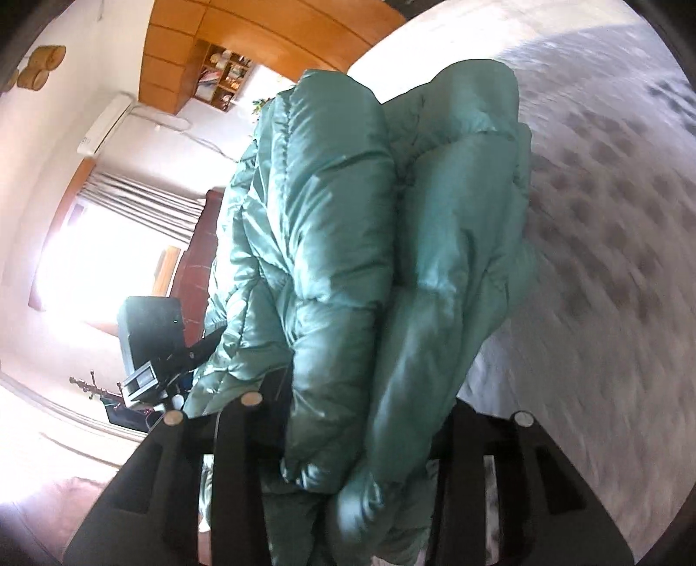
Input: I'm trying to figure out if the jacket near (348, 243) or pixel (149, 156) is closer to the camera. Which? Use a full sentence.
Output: Between the jacket near (348, 243) and pixel (149, 156), the one closer to the camera is the jacket near (348, 243).
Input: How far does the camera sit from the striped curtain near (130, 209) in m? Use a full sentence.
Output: From where the picture was taken, the striped curtain near (130, 209) is about 2.06 m away.
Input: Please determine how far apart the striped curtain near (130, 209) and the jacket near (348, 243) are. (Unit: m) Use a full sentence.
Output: The striped curtain near (130, 209) and the jacket near (348, 243) sit about 3.17 m from each other.
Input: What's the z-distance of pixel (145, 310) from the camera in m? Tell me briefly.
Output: The z-distance from the camera to pixel (145, 310) is 0.14 m.
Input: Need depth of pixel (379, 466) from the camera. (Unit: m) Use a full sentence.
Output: From the viewpoint of this photo, pixel (379, 466) is 0.07 m away.
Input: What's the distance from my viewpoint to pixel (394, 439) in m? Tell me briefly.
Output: The camera sees pixel (394, 439) at a depth of 0.07 m.
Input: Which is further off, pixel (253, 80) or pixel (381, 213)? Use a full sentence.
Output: Comparing pixel (253, 80) with pixel (381, 213), the object at greater depth is pixel (253, 80).
